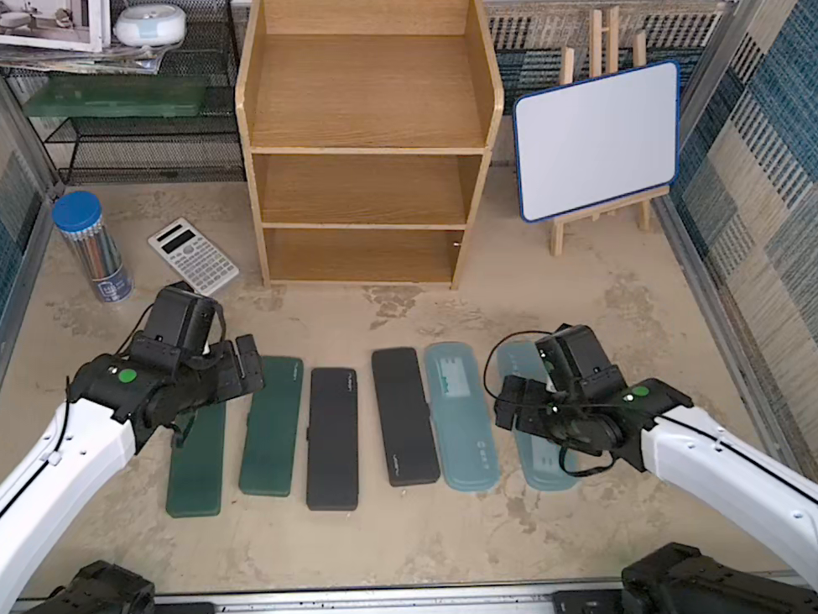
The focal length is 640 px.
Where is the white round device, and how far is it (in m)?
(141, 24), 0.891 m
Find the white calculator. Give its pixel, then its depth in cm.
(179, 242), 112.2 cm
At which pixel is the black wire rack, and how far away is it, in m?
(86, 150), 1.209 m
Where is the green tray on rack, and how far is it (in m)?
(59, 95), 1.009 m
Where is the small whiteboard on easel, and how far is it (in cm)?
(581, 145), 100.5 cm
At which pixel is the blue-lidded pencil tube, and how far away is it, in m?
(79, 213), 0.908 m
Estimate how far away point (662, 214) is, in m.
1.194
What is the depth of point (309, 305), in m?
1.052
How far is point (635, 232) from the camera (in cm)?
113.8
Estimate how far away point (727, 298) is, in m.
1.080
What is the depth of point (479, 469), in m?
0.867
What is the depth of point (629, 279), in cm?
107.5
